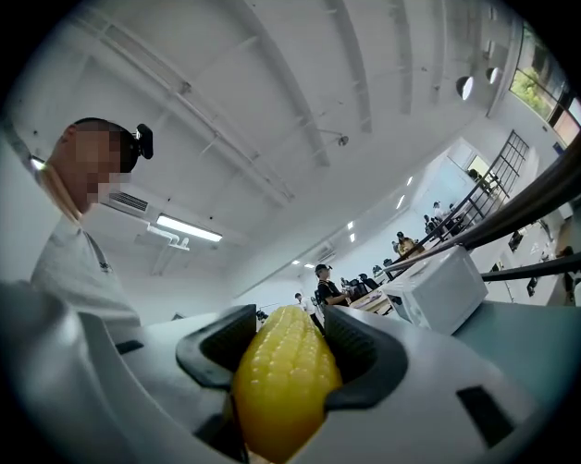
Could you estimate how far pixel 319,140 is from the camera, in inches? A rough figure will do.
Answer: Pixel 319,140 sits about 99 inches away.
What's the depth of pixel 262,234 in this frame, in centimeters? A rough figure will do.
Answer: About 348 centimeters.
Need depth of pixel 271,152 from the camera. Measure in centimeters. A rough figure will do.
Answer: Its depth is about 238 centimeters.
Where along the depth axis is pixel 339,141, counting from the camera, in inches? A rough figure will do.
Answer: The depth is 79 inches.
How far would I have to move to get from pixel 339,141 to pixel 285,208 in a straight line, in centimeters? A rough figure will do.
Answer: I get 189 centimeters.
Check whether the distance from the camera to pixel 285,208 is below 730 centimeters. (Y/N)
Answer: Y
